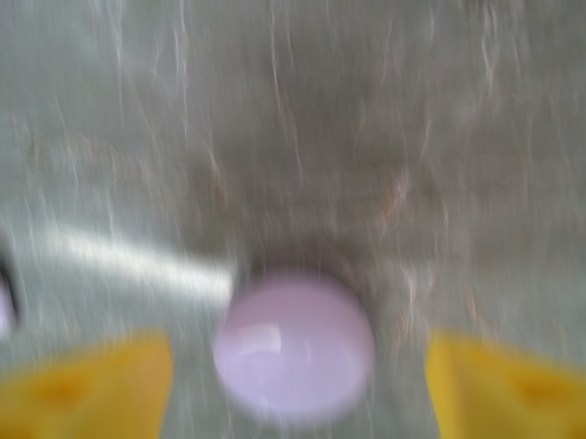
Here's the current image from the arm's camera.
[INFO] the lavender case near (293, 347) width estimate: 4.8cm
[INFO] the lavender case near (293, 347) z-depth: 10.0cm
